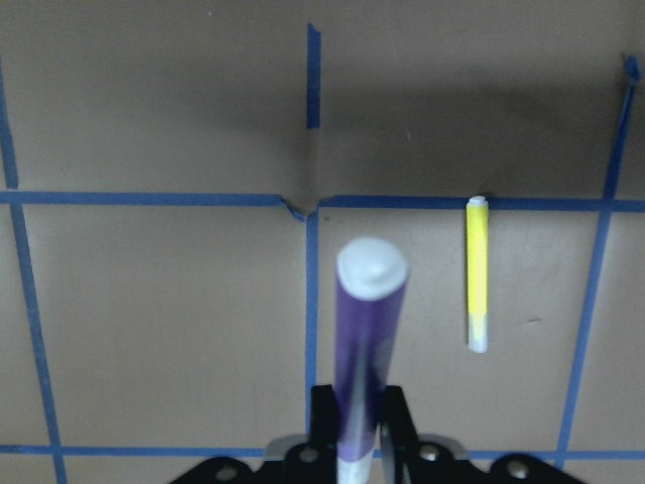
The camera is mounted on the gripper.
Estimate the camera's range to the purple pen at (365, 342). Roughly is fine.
4 in

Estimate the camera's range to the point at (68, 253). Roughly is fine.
15 in

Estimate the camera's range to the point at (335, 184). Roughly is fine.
15 in

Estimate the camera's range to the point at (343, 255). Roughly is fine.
4 in

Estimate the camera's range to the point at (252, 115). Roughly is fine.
14 in

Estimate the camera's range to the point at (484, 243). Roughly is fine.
15 in

